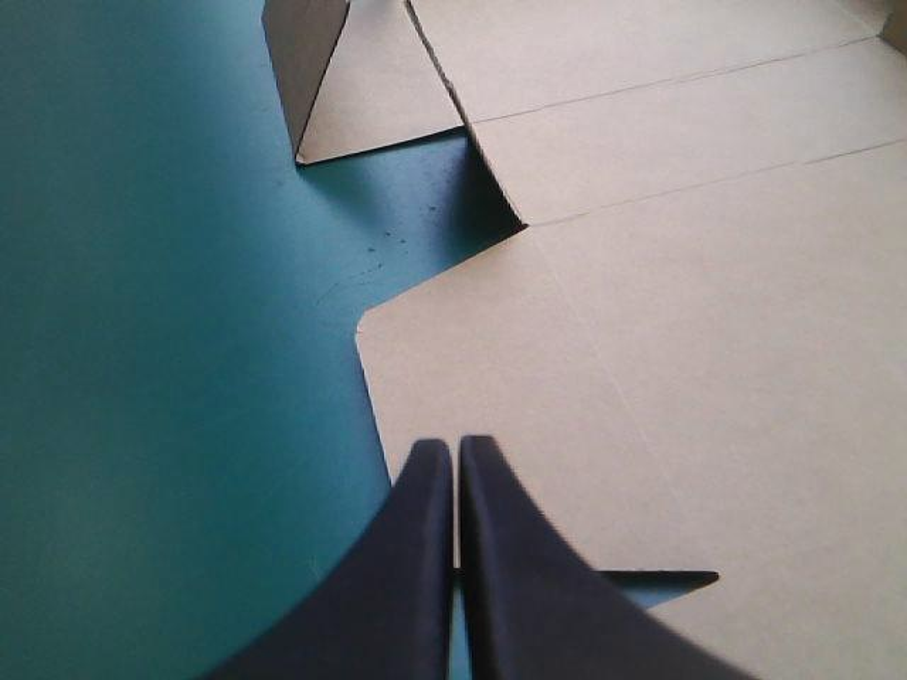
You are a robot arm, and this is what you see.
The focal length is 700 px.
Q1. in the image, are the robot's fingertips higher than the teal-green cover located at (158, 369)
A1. no

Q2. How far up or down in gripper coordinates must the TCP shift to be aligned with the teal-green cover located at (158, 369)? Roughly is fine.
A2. down 7 cm

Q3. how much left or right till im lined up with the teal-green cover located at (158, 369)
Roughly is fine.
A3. left 13 cm

